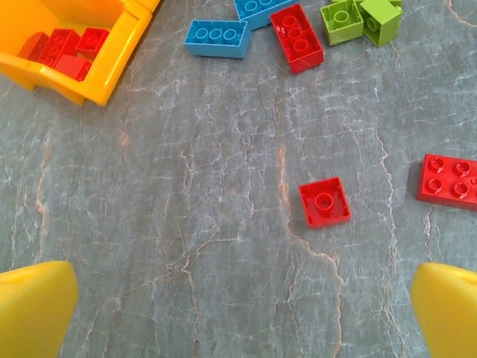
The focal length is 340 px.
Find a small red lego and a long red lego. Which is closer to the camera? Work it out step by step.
Small red lego: pixel (325, 201), depth ≈ 25.9 cm
Long red lego: pixel (471, 186), depth ≈ 23.5 cm
Compare the depths: 23.5 < 25.9
Closer: long red lego
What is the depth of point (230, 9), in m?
0.384
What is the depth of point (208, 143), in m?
0.327
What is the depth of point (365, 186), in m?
0.271
